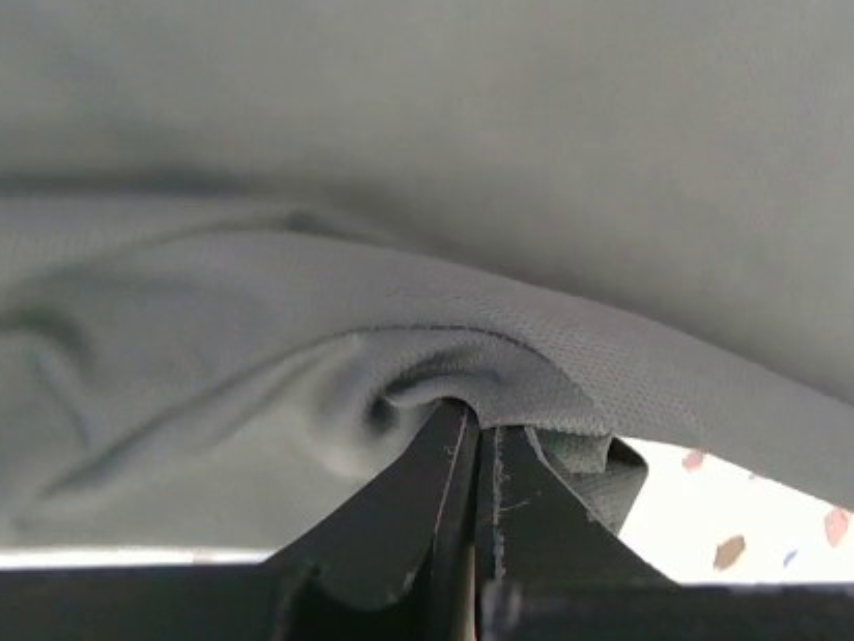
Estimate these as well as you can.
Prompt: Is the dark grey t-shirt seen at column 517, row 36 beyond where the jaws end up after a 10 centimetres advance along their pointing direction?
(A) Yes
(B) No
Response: (B)

